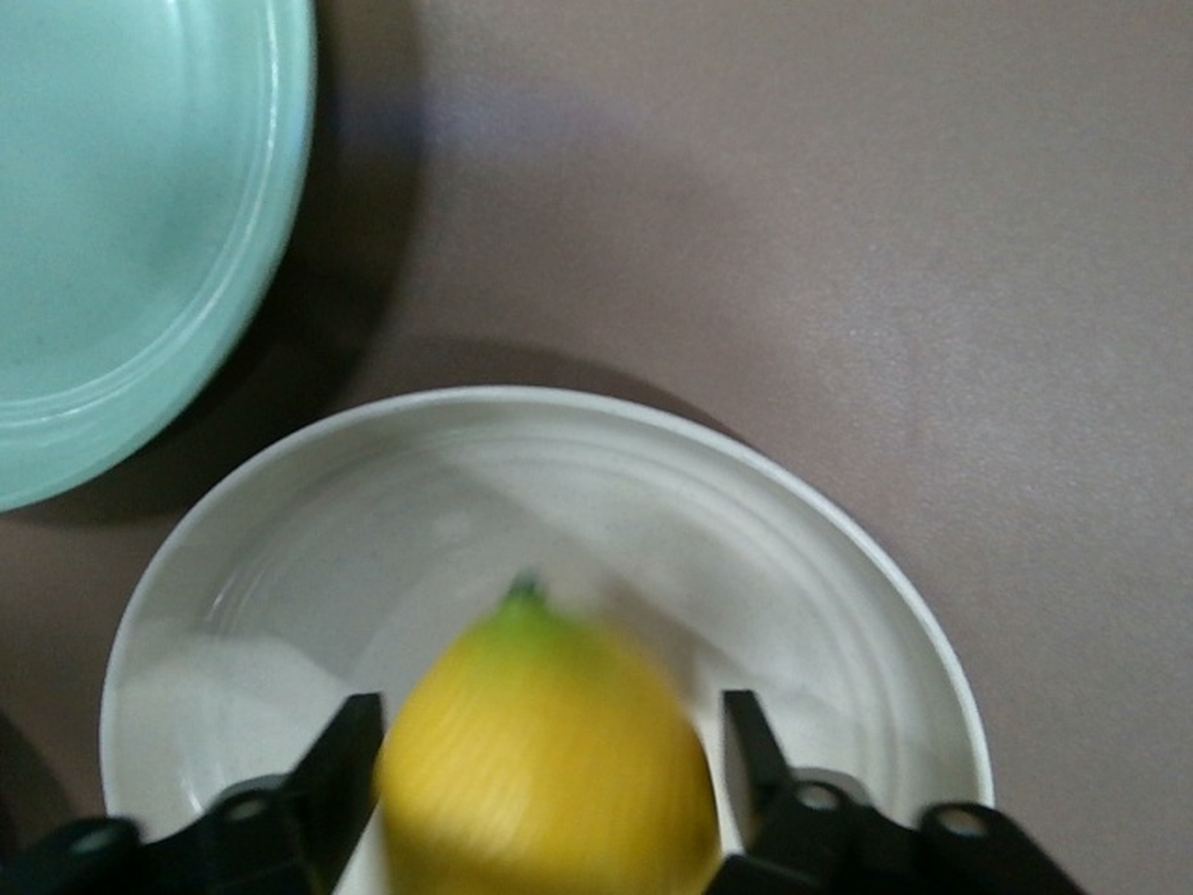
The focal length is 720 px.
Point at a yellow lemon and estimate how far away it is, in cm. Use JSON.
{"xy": [552, 771], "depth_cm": 12.5}
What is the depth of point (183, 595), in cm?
16.3
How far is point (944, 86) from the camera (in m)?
0.143
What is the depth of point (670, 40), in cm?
14.5
